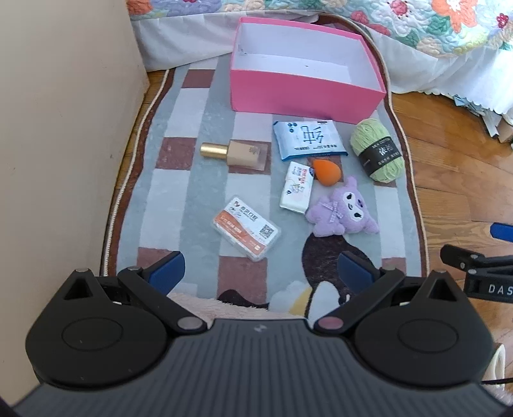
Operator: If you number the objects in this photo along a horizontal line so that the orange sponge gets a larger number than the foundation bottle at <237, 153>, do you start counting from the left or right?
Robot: left
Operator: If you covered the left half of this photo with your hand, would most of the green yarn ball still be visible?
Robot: yes
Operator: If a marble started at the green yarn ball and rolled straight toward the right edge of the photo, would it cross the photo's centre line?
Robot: no
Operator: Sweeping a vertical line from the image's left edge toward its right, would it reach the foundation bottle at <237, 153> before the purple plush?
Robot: yes
